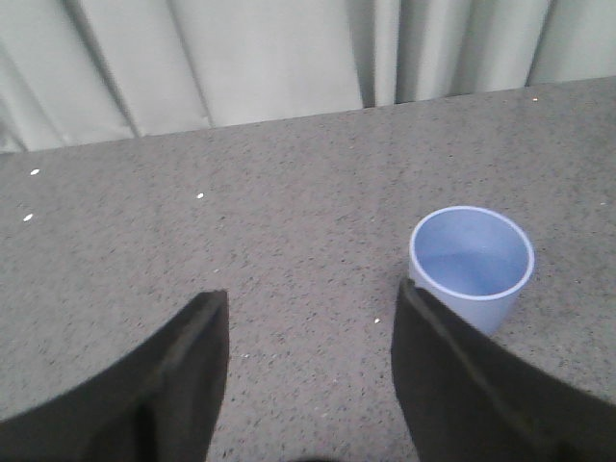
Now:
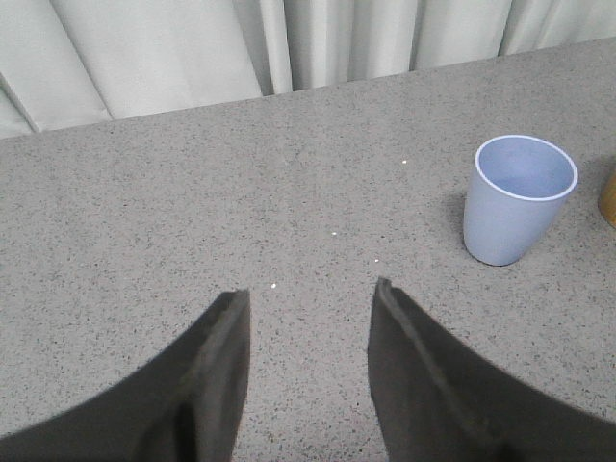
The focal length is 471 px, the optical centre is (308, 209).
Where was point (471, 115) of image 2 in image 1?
[602, 140]
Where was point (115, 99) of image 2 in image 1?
[216, 107]
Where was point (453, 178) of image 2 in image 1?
[584, 212]
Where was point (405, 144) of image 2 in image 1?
[525, 169]
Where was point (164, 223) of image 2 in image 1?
[261, 240]
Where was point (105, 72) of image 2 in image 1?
[209, 80]
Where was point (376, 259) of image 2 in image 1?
hidden
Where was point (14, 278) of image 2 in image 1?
[114, 286]
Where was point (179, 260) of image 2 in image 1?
[276, 281]
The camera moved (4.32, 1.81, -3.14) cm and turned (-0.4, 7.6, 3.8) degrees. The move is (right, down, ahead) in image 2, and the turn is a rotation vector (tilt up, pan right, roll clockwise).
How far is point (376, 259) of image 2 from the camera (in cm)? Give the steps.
Match in image 1: hidden, so can't triangulate
Depth by eye ≈ 45.6 cm
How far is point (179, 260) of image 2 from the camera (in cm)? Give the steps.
Match in image 1: (276, 281)
Lens distortion: small
Corrected for the turn = (276, 281) rotated by (0.4, -7.6, -3.8) degrees = (217, 283)
Parallax in x = 217 − 179 = 38 px
Pixels from centre = 217 − 308 = -91 px
Depth = (focal length × move right − pixels from centre × move ahead) ÷ parallax = (471 × 4.32 − (-91) × (-3.14)) ÷ 38 = (2034.72 − 285.74) ÷ 38 = 1748.98 ÷ 38 = 46.0 cm
